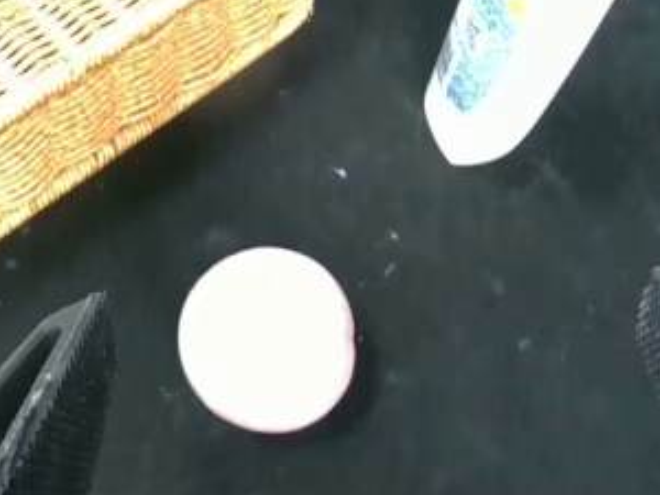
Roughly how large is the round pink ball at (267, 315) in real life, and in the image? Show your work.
Real size ≈ 6.7 cm
Endpoints: (267, 247), (267, 432)
Apparent size = 432 - 247 = 185 px
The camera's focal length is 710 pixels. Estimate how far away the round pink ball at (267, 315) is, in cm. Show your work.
Depth = focal length · real size / apparent size = 710 · 6.7 / 185 = 25.7 cm
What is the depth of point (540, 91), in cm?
26.6
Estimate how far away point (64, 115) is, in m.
0.269
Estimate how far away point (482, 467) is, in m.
0.284
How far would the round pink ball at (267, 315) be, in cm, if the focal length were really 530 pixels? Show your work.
Depth = focal length · real size / apparent size = 530 · 6.7 / 185 = 19.2 cm
